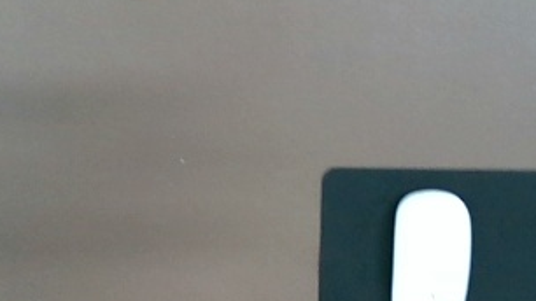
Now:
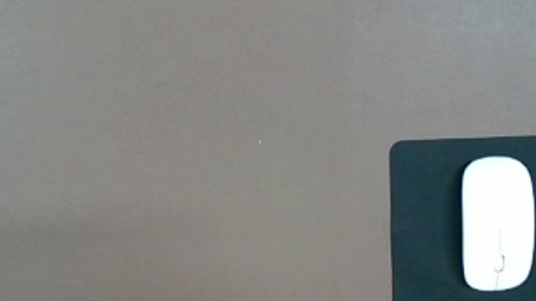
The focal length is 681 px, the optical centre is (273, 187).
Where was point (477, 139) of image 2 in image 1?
[416, 170]
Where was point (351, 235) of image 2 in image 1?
[276, 262]
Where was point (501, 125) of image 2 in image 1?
[443, 156]
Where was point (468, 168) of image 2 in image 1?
[404, 201]
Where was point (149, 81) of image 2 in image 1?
[62, 89]
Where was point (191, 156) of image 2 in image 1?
[107, 172]
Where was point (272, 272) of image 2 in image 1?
[191, 295]
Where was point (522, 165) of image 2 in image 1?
[461, 201]
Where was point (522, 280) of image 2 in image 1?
out of view
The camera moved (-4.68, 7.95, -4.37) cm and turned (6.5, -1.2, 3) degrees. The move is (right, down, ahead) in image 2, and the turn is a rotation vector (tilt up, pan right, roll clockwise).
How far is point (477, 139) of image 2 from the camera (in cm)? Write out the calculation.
Same point in image 1: (416, 170)
Lens distortion: small
Without the rotation = (416, 170) rotated by (-6.5, 1.2, -3) degrees = (432, 240)
Disparity in y = 240 - 139 = 101 px
Pixels from centre = 240 - 187 = 53 px
Depth = (focal length × move down - pixels from centre × move ahead) / disparity = (681 × 7.95 - 53 × (-4.37)) / 101 = (5413.95 - (-231.61)) / 101 = 5645.56 / 101 = 55.9 cm
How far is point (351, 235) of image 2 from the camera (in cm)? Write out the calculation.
Same point in image 1: (276, 262)
Lens distortion: small
Without the rotation = (276, 262) rotated by (-6.5, 1.2, -3) degrees = (297, 341)
Disparity in y = 341 - 235 = 106 px
Pixels from centre = 341 - 187 = 154 px
Depth = (focal length × move down - pixels from centre × move ahead) / disparity = (681 × 7.95 - 154 × (-4.37)) / 106 = (5413.95 - (-672.98)) / 106 = 6086.93 / 106 = 57.4 cm
